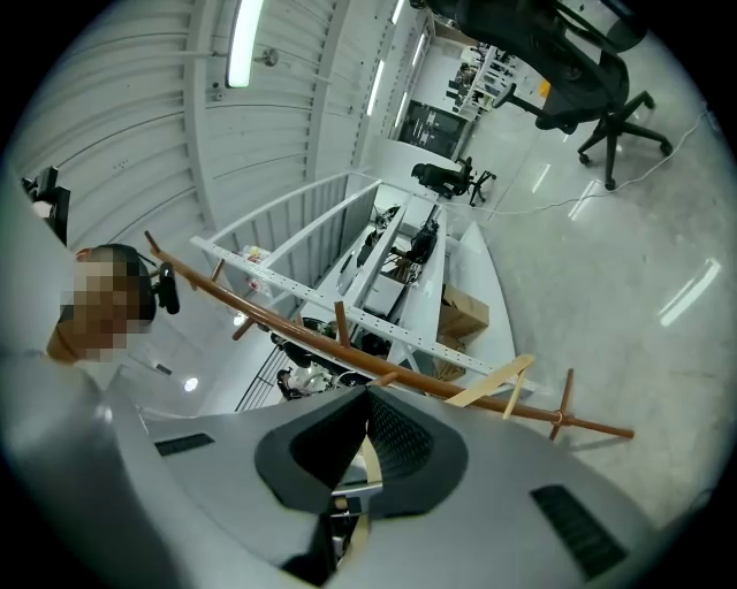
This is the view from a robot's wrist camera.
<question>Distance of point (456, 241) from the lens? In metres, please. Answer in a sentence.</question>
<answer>The range from the camera to point (456, 241) is 2.028 metres.</answer>
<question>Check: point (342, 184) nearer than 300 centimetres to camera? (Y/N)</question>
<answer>Y.</answer>
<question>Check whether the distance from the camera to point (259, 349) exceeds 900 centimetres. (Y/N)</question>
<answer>N.</answer>
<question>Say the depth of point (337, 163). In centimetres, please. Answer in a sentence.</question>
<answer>Point (337, 163) sits 282.4 centimetres from the camera.</answer>
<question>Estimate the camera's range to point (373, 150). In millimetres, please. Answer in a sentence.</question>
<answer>In camera coordinates, point (373, 150) has a depth of 3710 millimetres.</answer>
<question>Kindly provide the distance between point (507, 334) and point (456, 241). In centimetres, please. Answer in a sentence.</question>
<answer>From point (507, 334) to point (456, 241) it is 162.7 centimetres.</answer>
